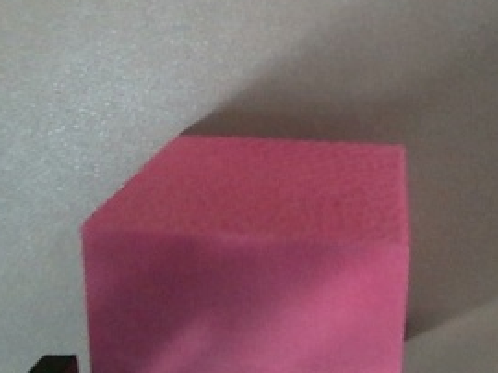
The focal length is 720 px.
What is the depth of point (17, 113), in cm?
18.9
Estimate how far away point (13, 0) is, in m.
0.180
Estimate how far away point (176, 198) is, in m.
0.144
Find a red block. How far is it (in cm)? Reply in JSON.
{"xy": [248, 320], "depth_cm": 13.2}
